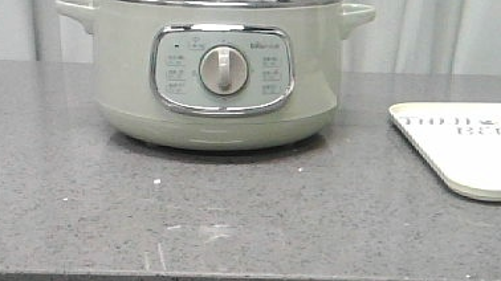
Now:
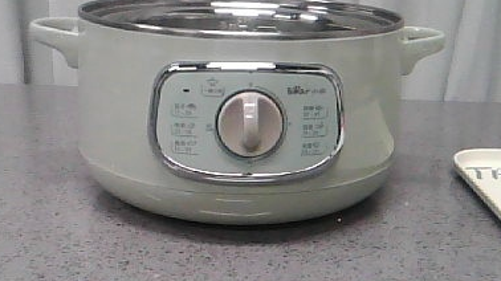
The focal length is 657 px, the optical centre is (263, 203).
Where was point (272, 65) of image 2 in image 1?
[239, 27]
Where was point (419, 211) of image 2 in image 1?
[357, 145]
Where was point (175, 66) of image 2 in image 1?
[168, 28]
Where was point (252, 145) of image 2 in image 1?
[225, 85]
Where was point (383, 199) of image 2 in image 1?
[330, 137]
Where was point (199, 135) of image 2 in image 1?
[186, 79]
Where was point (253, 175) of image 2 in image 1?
[227, 109]
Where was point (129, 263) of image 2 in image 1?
[136, 174]
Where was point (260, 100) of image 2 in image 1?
[231, 52]
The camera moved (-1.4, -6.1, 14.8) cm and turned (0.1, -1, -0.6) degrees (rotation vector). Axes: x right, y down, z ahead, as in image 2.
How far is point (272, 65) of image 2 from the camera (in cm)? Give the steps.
In image 1: (239, 27)
Lens distortion: small
Without the rotation = (239, 27) rotated by (-0.1, 1, 0.6) degrees = (252, 28)
Disparity in y = 28 - 65 = -37 px
Pixels from centre = 28 - 203 = -175 px
Depth = (focal length · move down - pixels from centre · move ahead) / disparity = (657 · (-6.1) - (-175) · 14.8) / (-37) = (-4007.7 - (-2590)) / (-37) = -1417.7 / (-37) = 38.3 cm
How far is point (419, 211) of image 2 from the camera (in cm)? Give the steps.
In image 1: (357, 145)
Lens distortion: small
Without the rotation = (357, 145) rotated by (-0.1, 1, 0.6) degrees = (369, 147)
Disparity in y = 147 - 211 = -64 px
Pixels from centre = 147 - 203 = -56 px
Depth = (focal length · move down - pixels from centre · move ahead) / disparity = (657 · (-6.1) - (-56) · 14.8) / (-64) = (-4007.7 - (-828.8)) / (-64) = -3178.9 / (-64) = 49.7 cm
